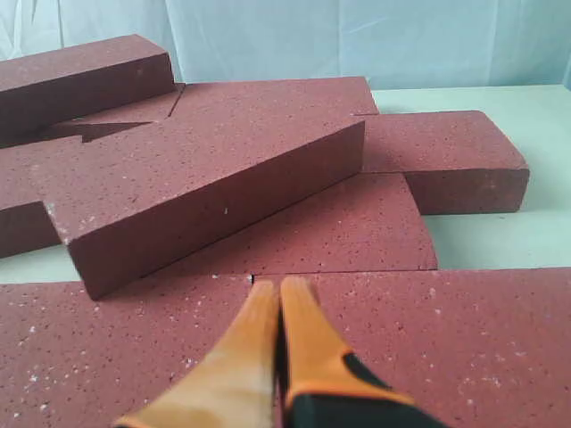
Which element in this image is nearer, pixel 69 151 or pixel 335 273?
pixel 335 273

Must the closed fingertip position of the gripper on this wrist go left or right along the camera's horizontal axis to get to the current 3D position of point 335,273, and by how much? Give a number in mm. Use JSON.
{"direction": "right", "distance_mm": 34}

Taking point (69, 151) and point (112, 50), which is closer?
point (69, 151)

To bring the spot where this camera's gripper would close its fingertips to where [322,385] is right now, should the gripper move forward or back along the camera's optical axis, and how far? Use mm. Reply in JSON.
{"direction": "back", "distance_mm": 50}

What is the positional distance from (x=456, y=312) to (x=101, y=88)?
17.41 inches

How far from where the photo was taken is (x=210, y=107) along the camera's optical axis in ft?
1.29

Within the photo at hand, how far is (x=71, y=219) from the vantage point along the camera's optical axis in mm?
268

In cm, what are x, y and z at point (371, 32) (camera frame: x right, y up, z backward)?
(12.5, 23.2, -62.7)

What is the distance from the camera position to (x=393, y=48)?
0.64 m

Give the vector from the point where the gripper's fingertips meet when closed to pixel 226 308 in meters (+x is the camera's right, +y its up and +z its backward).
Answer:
(-0.035, -0.037, -0.149)

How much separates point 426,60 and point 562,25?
0.597 ft

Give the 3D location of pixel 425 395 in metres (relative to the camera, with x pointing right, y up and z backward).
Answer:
(0.071, -0.100, -0.222)

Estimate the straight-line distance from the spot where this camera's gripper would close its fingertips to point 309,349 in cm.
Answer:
3.9

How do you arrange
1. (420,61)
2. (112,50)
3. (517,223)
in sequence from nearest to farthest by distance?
(517,223) < (112,50) < (420,61)

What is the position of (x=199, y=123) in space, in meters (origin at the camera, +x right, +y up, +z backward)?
(-0.071, 0.061, -0.369)

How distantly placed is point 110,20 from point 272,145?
456 mm

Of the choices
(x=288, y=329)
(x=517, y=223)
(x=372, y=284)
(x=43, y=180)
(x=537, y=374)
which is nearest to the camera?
(x=288, y=329)

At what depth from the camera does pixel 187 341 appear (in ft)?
0.83

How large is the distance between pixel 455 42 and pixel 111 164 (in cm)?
51.7

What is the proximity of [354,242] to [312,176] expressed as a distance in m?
0.07

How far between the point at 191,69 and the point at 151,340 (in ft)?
1.67

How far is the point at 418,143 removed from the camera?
421mm

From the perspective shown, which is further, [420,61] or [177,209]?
[420,61]

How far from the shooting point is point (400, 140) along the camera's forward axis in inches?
16.85

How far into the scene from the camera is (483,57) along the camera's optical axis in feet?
2.09

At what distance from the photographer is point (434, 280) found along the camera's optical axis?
0.916ft

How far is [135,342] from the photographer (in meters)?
0.25
